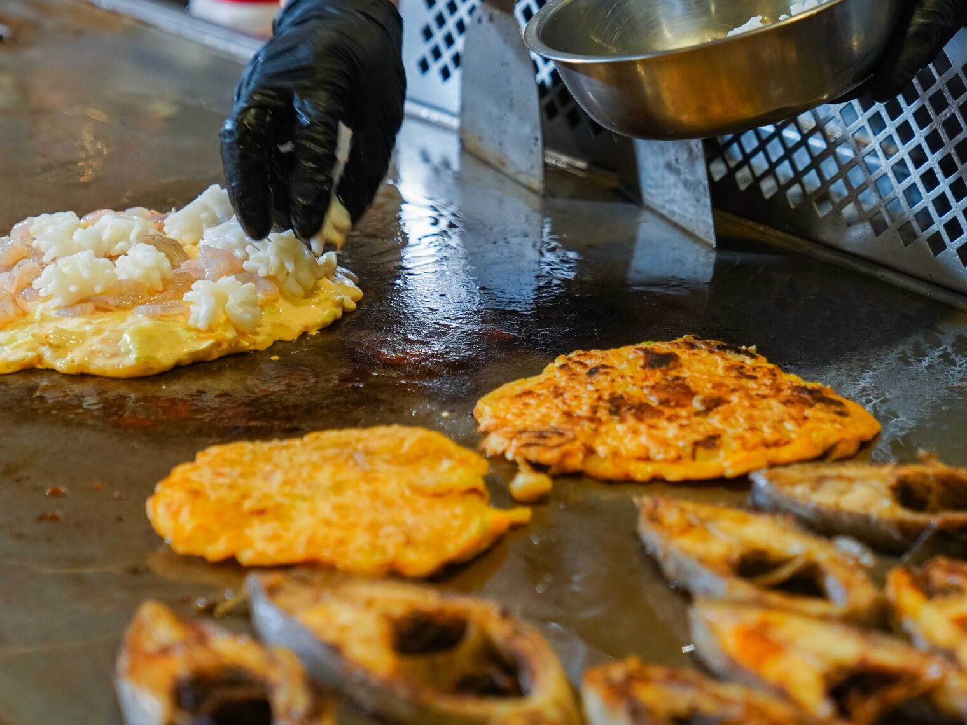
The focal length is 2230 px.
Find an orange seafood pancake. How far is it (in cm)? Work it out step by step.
Position in the image: (670, 414)
Edge pixels: (475, 411), (875, 421)
Size in pixels = sqrt((875 - 475)**2 + (421 - 411)**2) = 400 px
Real size ~ 21.1 cm
Distance from the camera = focal length * real size / size in pixels = 2230 * 21.1 / 400 = 117.6 cm
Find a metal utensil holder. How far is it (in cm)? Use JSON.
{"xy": [900, 167], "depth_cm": 133.2}
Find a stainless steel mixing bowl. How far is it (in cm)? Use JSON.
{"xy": [691, 14], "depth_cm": 134.6}
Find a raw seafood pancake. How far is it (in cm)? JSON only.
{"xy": [120, 290], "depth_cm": 129.9}
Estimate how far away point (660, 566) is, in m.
1.069
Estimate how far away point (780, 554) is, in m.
1.049
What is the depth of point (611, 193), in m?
1.481
